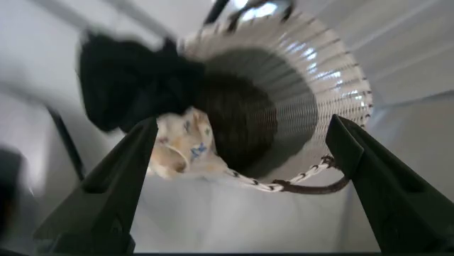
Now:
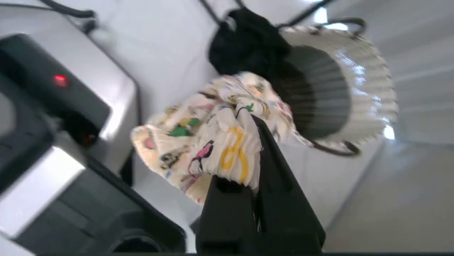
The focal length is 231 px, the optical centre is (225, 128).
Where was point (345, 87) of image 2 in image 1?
[300, 80]
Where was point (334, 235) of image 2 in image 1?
[351, 240]
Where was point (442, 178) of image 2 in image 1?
[439, 136]
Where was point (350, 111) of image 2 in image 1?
[316, 105]
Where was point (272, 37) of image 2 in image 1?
[158, 61]
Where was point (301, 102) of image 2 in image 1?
[256, 110]
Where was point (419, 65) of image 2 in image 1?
[370, 23]
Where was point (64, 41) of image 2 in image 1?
out of view
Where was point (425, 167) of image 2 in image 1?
[416, 129]
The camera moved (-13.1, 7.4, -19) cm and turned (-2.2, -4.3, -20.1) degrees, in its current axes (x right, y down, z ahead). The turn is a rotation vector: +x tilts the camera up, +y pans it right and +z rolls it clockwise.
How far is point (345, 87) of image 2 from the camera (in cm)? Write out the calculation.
Same point in image 1: (300, 80)
Lens distortion: small
Corrected for the turn = (300, 80) rotated by (2.2, 4.3, 20.1) degrees = (334, 102)
Parallax in y = 102 - 87 = 15 px
Pixels from centre = 102 - 128 = -26 px
Depth = (focal length * move down - pixels from centre * move ahead) / parallax = (231 * 7.4 - (-26) * (-19)) / 15 = (1709.4 - 494) / 15 = 1215.4 / 15 = 81.0 cm
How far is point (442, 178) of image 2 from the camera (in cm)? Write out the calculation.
Same point in image 1: (439, 136)
Lens distortion: small
Corrected for the turn = (439, 136) rotated by (2.2, 4.3, 20.1) degrees = (456, 209)
Parallax in y = 209 - 178 = 31 px
Pixels from centre = 209 - 128 = 81 px
Depth = (focal length * move down - pixels from centre * move ahead) / parallax = (231 * 7.4 - 81 * (-19)) / 31 = (1709.4 - (-1539)) / 31 = 3248.4 / 31 = 104.8 cm
